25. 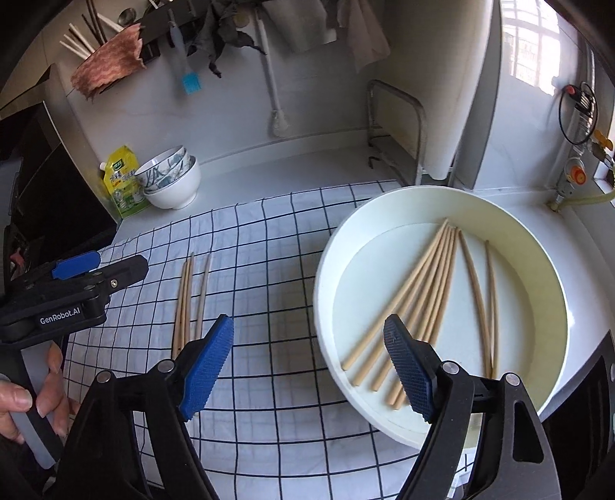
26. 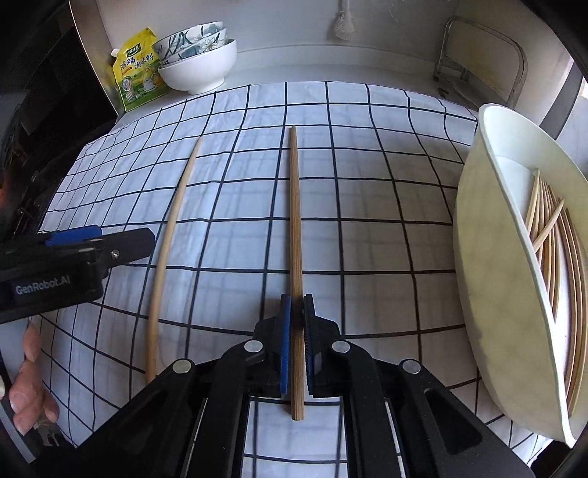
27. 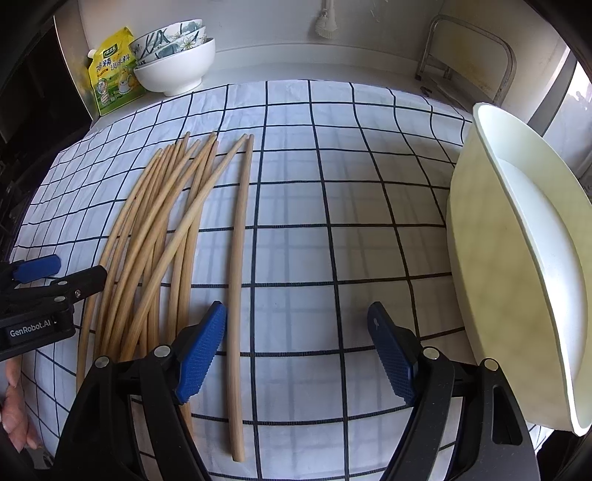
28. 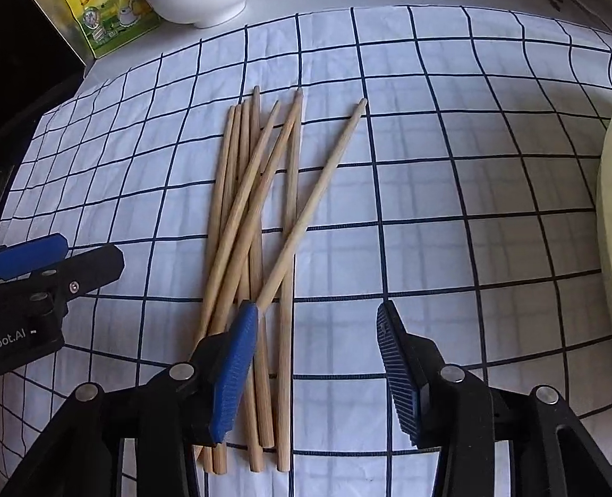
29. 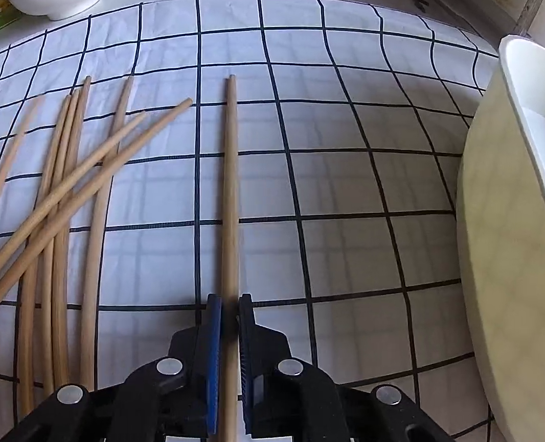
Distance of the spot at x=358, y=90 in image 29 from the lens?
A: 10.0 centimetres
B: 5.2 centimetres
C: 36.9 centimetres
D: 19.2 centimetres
D
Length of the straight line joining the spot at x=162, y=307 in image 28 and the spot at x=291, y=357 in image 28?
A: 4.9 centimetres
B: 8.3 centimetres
B
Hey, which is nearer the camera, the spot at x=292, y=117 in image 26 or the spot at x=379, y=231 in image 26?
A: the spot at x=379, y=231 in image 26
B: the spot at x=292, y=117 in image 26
A
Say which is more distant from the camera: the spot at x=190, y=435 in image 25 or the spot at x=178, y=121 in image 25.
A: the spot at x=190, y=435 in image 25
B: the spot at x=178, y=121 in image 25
B
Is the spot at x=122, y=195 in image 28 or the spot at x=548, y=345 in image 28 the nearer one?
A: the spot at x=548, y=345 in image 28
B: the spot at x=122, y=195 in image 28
A
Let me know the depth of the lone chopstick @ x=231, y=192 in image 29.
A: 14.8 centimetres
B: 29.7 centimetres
A
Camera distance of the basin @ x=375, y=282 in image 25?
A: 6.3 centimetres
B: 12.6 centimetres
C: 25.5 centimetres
C
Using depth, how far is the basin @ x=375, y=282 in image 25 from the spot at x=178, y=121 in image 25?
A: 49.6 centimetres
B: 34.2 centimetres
A
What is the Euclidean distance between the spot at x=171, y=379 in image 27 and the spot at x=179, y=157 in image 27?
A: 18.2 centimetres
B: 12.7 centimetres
A
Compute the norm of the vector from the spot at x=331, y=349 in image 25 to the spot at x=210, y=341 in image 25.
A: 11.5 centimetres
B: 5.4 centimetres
A
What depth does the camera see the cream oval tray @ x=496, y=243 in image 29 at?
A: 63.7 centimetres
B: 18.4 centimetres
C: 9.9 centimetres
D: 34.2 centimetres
C
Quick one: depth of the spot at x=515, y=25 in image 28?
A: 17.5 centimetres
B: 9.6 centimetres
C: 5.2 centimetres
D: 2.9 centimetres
A
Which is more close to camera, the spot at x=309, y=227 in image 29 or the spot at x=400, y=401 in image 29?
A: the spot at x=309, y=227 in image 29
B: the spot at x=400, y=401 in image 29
B
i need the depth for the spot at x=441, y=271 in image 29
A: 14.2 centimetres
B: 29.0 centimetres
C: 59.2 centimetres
A
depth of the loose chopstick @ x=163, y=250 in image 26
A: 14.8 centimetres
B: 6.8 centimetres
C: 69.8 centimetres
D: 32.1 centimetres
A
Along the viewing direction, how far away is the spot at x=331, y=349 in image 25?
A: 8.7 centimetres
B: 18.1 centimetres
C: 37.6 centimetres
B
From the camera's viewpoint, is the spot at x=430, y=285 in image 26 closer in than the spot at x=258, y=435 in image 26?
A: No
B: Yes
A
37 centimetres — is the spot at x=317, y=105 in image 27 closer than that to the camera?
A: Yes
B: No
A
